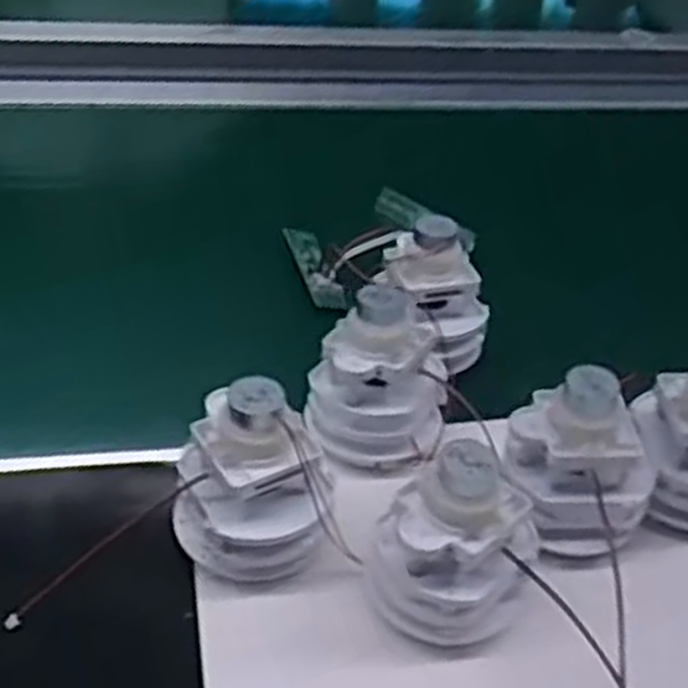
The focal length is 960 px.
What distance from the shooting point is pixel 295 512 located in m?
0.409

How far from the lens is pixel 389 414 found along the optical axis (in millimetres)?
465

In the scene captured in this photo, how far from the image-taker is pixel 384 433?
46.4 centimetres

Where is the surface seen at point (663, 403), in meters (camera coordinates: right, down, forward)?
(0.154, 0.029, 0.457)

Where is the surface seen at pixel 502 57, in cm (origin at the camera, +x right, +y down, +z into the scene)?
(16.6, -29.9, 100.7)

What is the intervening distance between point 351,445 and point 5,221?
2.390 feet

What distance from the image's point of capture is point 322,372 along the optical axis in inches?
18.68

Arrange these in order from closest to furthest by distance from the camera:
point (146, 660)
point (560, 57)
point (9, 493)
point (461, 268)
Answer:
point (146, 660)
point (9, 493)
point (461, 268)
point (560, 57)

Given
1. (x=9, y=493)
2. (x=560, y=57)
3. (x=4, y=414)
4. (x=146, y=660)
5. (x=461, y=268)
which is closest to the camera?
(x=146, y=660)

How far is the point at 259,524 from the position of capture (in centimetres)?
40.4

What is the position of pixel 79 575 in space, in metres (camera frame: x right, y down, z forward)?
(-0.114, 0.101, 0.415)

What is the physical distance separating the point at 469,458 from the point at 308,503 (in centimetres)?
7.7

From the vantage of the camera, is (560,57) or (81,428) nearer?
(560,57)

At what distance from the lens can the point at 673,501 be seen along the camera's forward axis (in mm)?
450

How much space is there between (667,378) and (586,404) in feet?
0.229

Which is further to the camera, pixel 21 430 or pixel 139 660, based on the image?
pixel 21 430

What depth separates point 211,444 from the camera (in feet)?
1.339

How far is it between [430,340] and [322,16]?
1113mm

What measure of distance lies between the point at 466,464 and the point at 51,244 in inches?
32.71

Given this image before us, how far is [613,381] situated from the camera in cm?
41.2

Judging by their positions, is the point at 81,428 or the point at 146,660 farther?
the point at 81,428

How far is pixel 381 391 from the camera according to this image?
463 millimetres

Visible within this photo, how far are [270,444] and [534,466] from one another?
12.7cm
